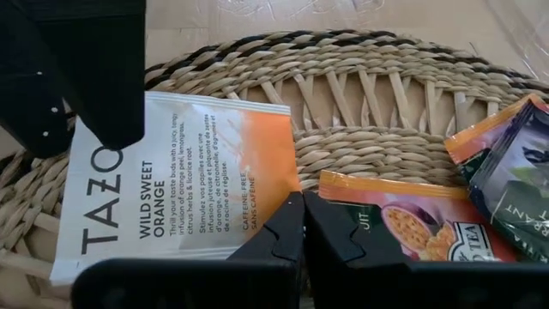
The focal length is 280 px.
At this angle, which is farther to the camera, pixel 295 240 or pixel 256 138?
pixel 256 138

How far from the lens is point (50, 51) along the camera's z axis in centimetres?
6.3

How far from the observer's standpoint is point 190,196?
9.0cm

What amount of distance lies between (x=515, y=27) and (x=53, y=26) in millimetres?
233

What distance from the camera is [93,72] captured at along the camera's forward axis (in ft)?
0.236

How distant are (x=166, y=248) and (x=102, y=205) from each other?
0.076 feet

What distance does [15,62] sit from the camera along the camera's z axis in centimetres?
9.6

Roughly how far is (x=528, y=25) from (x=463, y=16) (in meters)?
0.041

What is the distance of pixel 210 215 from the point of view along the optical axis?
0.090 m

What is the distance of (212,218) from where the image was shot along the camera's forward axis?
0.090 metres

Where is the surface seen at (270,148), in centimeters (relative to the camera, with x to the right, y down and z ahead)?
(-0.2, -0.3, 10.4)

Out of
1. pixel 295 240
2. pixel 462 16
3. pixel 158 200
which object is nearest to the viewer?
pixel 295 240

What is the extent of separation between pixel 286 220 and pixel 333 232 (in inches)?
0.54

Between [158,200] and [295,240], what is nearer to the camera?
[295,240]

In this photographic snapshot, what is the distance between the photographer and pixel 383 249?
63 mm

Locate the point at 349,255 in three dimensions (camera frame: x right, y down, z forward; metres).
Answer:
(0.016, 0.021, 0.061)

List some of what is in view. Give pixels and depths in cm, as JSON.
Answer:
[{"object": "white-and-orange sachet", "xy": [171, 179], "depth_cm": 9.0}]

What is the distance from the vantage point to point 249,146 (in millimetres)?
102
